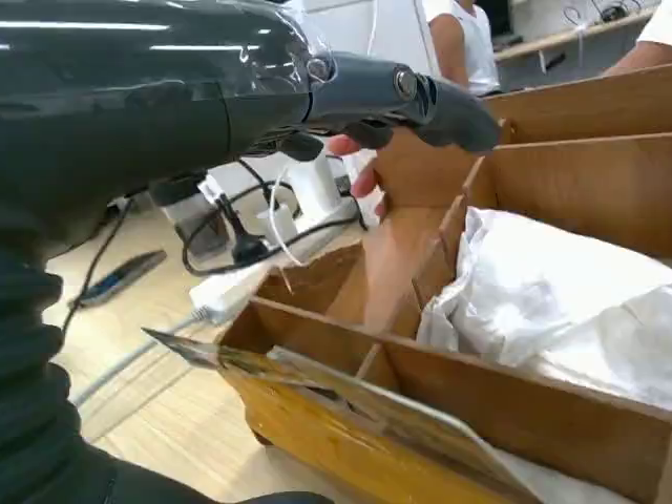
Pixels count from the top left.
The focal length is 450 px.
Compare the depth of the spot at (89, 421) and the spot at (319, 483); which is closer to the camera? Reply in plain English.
It looks like the spot at (319, 483) is nearer.
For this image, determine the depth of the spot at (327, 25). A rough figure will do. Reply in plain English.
I'd say 45 centimetres.
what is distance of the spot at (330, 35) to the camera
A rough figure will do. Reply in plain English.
The spot at (330, 35) sits about 45 centimetres away.
